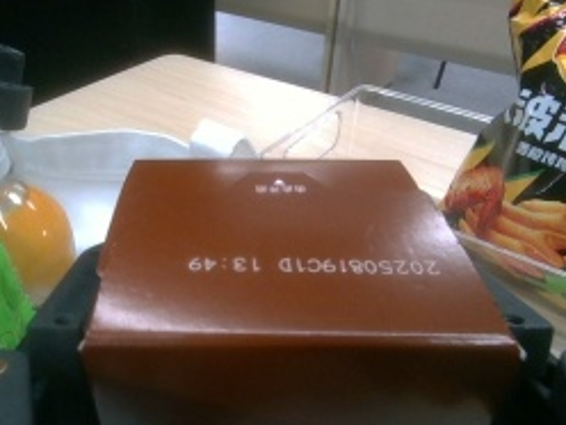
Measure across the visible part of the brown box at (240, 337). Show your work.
Physical span ≈ 5.6 cm
Opposite edges: (85, 337), (512, 337)
Apparent span = 512 - 85 = 427 px
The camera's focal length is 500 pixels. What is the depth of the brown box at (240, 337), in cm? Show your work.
Depth = focal length · physical span / apparent span = 500 · 5.6 / 427 = 6.6 cm
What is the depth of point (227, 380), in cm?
6.8
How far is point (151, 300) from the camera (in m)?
0.07
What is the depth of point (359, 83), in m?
1.92
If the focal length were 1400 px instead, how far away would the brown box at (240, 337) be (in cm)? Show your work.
Depth = focal length · physical span / apparent span = 1400 · 5.6 / 427 = 18.4 cm
